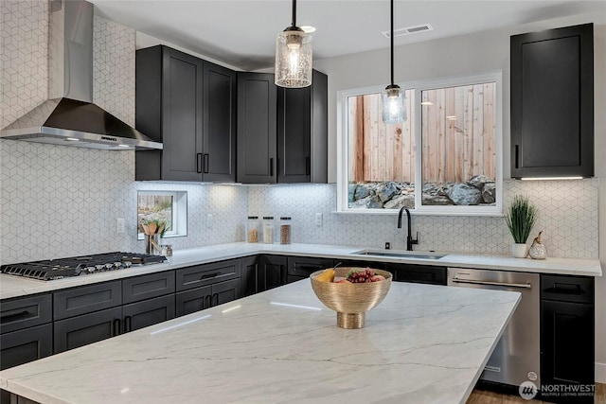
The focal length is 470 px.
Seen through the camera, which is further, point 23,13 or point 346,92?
point 346,92

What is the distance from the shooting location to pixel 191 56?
153 inches

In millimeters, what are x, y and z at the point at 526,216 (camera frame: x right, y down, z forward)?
(1711, 108, 3561)

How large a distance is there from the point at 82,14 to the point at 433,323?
2989mm

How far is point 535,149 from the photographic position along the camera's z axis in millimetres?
3367

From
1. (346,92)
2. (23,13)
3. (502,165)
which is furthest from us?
(346,92)

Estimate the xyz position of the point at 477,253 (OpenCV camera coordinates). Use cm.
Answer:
(146, 43, 389)

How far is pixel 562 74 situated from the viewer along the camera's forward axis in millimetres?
3270

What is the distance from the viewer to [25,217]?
304 centimetres

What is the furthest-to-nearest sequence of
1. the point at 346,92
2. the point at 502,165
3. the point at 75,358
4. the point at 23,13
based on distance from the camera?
the point at 346,92, the point at 502,165, the point at 23,13, the point at 75,358

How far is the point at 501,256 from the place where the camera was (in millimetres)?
3680

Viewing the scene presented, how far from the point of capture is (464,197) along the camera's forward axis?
4.05 metres

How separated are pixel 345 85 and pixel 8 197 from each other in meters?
2.97

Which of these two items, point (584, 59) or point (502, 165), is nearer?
point (584, 59)

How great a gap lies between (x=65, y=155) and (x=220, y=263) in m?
1.39

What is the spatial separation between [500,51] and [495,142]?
739mm

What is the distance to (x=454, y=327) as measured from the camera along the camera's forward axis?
1.70 metres

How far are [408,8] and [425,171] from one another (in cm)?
145

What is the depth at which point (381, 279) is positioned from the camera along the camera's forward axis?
1.65 meters

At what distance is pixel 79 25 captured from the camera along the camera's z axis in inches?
124

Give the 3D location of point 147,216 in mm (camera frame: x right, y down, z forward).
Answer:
(-1325, 121, 3965)

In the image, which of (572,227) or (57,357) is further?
(572,227)

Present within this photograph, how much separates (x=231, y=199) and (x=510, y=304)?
3.32 m
